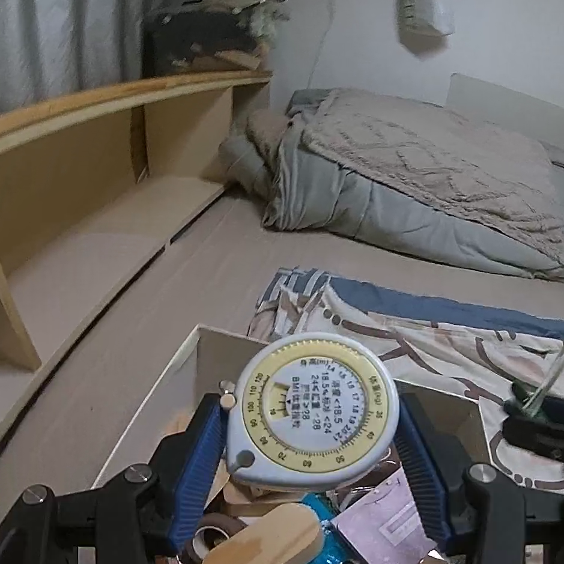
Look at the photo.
- If they were matching objects, which would take up fewer pixels in this wrist-camera shot, the rounded wooden block at (259,551) or the round white BMI tape measure? Format: JSON
- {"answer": "the rounded wooden block"}
- If the robot must leave behind whichever item appears nearer the top of the photo, which of the rounded wooden block at (259,551) or the round white BMI tape measure does it take? Format: JSON
- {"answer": "the rounded wooden block"}
- Suppose a depth sensor read the round white BMI tape measure as exactly as far away as the rounded wooden block at (259,551), and the reading for the rounded wooden block at (259,551) was accurate. Was the reading for the round white BMI tape measure too low or too high? Format: JSON
- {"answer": "too high"}
- If this photo were printed and then turned round through a half circle, which side would the open white storage box at (157,401) be on, right or left? Format: JSON
- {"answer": "right"}
- If the items were listed from top to bottom as they appear in the image, would the pale pink card at (384,527) come after the round white BMI tape measure? Format: JSON
- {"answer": "yes"}
